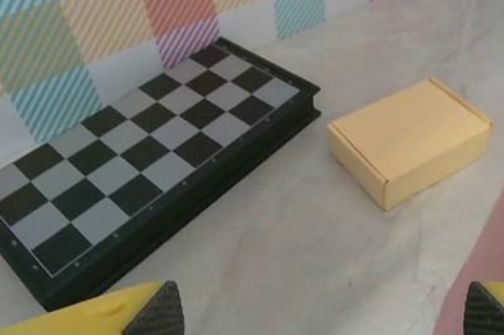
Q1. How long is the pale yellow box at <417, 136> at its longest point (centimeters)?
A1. approx. 15.8 centimeters

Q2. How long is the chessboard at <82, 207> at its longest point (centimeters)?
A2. approx. 35.5 centimeters

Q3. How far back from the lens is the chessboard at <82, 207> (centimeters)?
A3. approx. 48.1 centimeters

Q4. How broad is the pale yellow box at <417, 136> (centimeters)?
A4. approx. 11.1 centimeters

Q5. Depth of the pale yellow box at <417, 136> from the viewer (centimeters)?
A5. approx. 53.5 centimeters

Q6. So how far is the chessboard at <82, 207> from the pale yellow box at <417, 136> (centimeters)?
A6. approx. 34.4 centimeters

